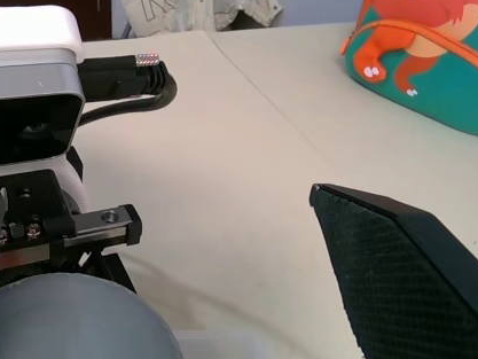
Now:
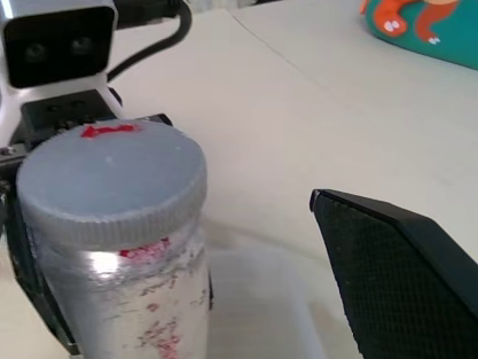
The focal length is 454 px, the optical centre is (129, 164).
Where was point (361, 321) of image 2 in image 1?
on the gripper
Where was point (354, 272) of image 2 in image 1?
on the gripper
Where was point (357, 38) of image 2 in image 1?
[335, 79]
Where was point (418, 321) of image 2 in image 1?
on the gripper
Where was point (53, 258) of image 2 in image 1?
moved
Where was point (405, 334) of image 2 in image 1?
on the gripper
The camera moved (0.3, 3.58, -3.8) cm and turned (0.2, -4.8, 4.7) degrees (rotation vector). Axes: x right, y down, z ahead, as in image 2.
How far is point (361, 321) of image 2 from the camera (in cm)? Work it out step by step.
Match in image 1: it moves with the camera, so can't triangulate
Depth ≈ 8.3 cm
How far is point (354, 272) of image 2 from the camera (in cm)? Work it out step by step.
Match in image 1: it moves with the camera, so can't triangulate
Depth ≈ 8.6 cm
